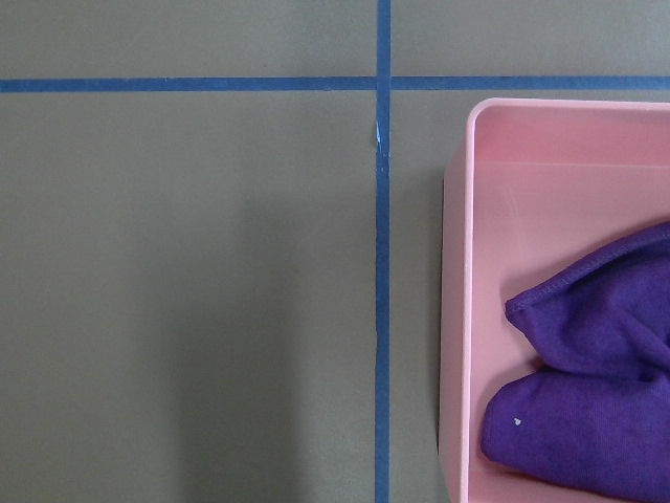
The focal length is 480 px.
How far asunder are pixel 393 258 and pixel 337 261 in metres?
0.040

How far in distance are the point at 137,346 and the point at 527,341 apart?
0.281 metres

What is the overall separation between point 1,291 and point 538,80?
0.424m

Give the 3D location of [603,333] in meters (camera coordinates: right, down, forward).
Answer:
(0.175, 0.055, 0.317)

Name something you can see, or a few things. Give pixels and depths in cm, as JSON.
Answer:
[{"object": "purple cloth", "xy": [586, 399], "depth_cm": 30.9}, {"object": "pink tray", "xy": [454, 314], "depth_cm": 28.3}]

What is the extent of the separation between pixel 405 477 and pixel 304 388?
96mm

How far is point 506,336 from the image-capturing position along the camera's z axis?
1.141ft

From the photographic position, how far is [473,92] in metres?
0.355

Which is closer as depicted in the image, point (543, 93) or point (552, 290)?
point (552, 290)

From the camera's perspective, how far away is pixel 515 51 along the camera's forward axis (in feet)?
1.167

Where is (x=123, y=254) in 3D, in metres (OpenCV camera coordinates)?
(-0.156, 0.003, 0.355)

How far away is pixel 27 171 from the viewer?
35.8cm

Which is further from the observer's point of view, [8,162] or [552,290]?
[8,162]

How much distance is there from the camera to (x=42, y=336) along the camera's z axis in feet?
1.158

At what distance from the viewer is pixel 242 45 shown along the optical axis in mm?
359

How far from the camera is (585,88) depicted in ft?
1.161

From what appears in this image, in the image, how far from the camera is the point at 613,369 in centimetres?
31.5
